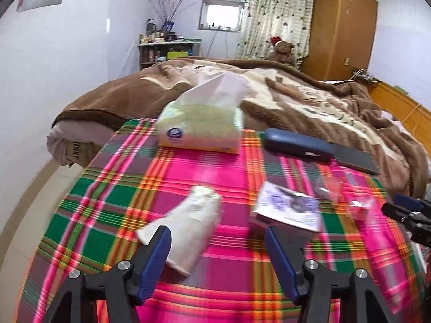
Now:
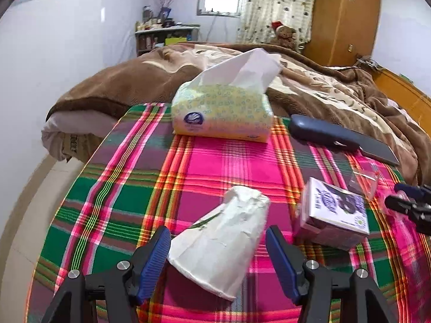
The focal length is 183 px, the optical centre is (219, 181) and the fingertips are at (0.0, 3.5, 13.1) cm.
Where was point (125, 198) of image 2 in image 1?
[114, 195]
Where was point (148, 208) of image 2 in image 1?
[131, 202]
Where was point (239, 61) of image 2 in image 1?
[214, 83]
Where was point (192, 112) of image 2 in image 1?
[173, 128]
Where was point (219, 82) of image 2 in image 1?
[197, 102]
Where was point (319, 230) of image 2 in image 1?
[267, 225]
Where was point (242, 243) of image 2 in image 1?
[192, 228]
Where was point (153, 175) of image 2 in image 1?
[138, 178]
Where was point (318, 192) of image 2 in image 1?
[266, 193]
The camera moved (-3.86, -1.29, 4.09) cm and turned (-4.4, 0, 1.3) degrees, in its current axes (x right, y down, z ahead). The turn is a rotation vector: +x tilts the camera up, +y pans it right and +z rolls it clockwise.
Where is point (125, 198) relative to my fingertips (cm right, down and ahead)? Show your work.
Same point in image 1: (114, 195)
Lens distortion: large, but it has little effect on this depth
Without the rotation = (114, 195) rotated by (4.4, 0, -1.3) degrees = (115, 183)
Disparity in y = 183 - 198 = -15 px
Pixels from centre = 183 - 181 = 2 px
Depth = (focal length · move down - pixels from centre · move ahead) / disparity = (183 · (-1.29) - 2 · 4.09) / (-15) = (-236.07 - 8.18) / (-15) = -244.25 / (-15) = 16.3 cm
Right of the camera ≈ -9.3 cm
Down from the camera ≈ 1.7 cm
From the fingertips = (right, down, depth) - fingertips = (-9.3, 1.7, 16.3) - (0.0, 3.5, 13.1) = (-9.3, -1.8, 3.2) cm
Would closing now pinch that exact spot? no
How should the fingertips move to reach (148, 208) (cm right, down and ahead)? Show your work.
Same point in image 1: (131, 202)
Lens distortion: too large to triangulate
Depth ≈ 16.6 cm
Right of the camera ≈ -6.8 cm
Down from the camera ≈ 2.6 cm
From the fingertips = (right, down, depth) - fingertips = (-6.8, 2.6, 16.6) - (0.0, 3.5, 13.1) = (-6.8, -0.9, 3.5) cm
Would closing now pinch that exact spot? no
